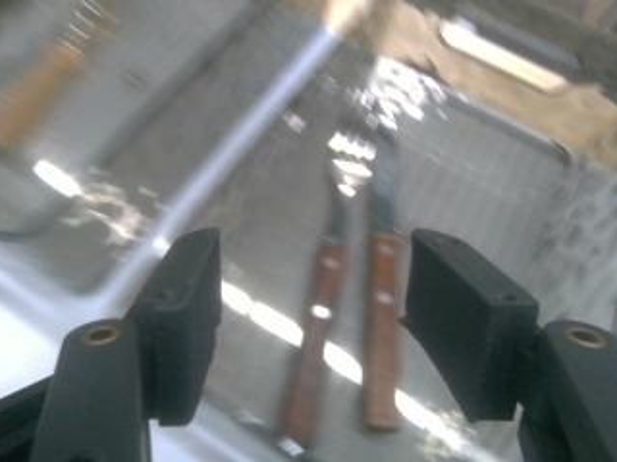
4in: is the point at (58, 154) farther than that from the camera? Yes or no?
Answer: yes
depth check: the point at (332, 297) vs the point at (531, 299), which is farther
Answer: the point at (332, 297)
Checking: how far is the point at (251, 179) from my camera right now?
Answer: about 9.7in
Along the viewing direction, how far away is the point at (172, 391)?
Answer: about 2.7in
